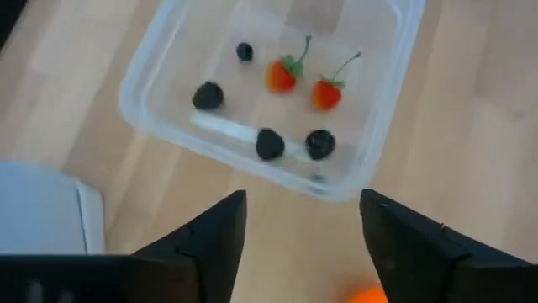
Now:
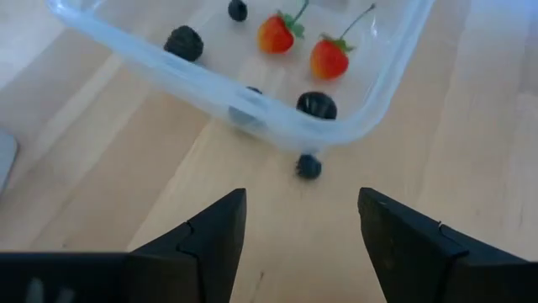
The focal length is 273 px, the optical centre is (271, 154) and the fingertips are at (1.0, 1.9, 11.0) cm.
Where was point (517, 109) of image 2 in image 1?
[474, 115]
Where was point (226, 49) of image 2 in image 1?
[240, 88]
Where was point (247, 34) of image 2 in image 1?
[254, 70]
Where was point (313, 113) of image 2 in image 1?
[318, 147]
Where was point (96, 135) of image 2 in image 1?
[155, 178]
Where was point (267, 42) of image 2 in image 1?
[274, 85]
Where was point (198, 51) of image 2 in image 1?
[220, 100]
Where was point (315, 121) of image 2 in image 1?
[319, 187]
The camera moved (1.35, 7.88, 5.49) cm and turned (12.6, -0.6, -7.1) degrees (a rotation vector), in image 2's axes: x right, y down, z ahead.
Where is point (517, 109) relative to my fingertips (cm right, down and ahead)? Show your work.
In image 1: (474, 115)
Lens distortion: small
With the camera's turn undone = (474, 115) rotated by (-12.6, 0.6, 7.1) degrees = (479, 201)
Disparity in y = 201 - 109 = 92 px
Pixels from centre = 201 - 154 = 47 px
Depth = (focal length · move down - pixels from centre · move ahead) / disparity = (273 · 7.88 - 47 · 5.49) / 92 = (2151.24 - 258.03) / 92 = 1893.21 / 92 = 20.6 cm
Right of the camera ≈ 18.8 cm
Down from the camera ≈ -3.4 cm
From the fingertips = (right, down, depth) - fingertips = (18.8, -3.4, 20.6) - (1.0, 1.9, 11.0) = (17.8, -5.3, 9.6) cm
Between the fingers? no
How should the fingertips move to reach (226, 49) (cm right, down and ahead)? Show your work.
In image 1: (240, 88)
Lens distortion: small
With the camera's turn undone = (240, 88) rotated by (-12.6, 0.6, 7.1) degrees = (248, 146)
Disparity in y = 146 - 49 = 97 px
Pixels from centre = 146 - 154 = -8 px
Depth = (focal length · move down - pixels from centre · move ahead) / disparity = (273 · 7.88 - (-8) · 5.49) / 97 = (2151.24 - (-43.92)) / 97 = 2195.16 / 97 = 22.6 cm
Right of the camera = (x - centre x) · depth / focal length = (226 - 271) · 22.6 / 273 = -3.7 cm
Down from the camera = (y - centre y) · depth / focal length = (49 - 154) · 22.6 / 273 = -8.7 cm
From the fingertips = (right, down, depth) - fingertips = (-3.7, -8.7, 22.6) - (1.0, 1.9, 11.0) = (-4.7, -10.6, 11.6) cm
Between the fingers? no
